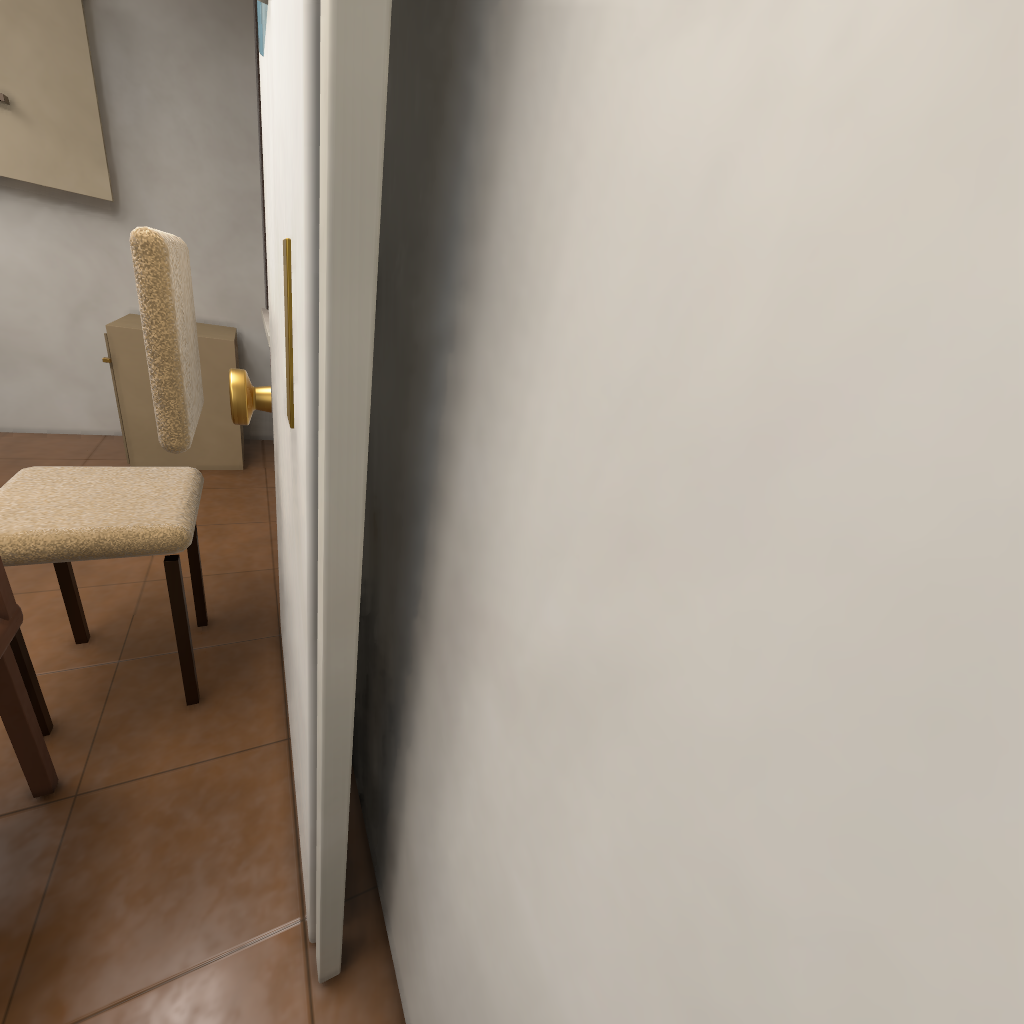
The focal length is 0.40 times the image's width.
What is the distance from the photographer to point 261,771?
1172mm

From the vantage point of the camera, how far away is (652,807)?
0.837 feet

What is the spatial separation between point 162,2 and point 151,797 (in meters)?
3.589

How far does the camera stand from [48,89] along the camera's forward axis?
6.912 ft

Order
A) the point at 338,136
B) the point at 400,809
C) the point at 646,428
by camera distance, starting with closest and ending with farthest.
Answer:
the point at 646,428, the point at 338,136, the point at 400,809

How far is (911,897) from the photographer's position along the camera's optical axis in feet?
0.499

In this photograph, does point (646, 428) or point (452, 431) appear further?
point (452, 431)

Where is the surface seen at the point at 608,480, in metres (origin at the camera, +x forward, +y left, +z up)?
(0.274, -0.060, 0.020)

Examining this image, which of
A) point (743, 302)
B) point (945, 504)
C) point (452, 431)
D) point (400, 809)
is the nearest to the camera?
point (945, 504)

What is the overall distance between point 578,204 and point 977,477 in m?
0.262

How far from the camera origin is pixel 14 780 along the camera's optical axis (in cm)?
105.0

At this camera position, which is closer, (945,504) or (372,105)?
(945,504)

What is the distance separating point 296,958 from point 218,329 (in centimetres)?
308.7

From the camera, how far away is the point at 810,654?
17.7 centimetres

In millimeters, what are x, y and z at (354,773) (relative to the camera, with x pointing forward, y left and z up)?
(1208, 430, -714)

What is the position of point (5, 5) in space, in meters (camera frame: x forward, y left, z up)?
(1.956, 2.240, 2.240)

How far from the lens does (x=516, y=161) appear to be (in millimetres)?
350

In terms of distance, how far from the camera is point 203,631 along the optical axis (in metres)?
1.564

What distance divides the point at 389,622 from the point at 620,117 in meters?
0.732

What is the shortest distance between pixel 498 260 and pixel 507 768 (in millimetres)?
457

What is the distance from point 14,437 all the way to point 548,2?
3.792m

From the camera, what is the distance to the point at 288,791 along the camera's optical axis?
1.139 m
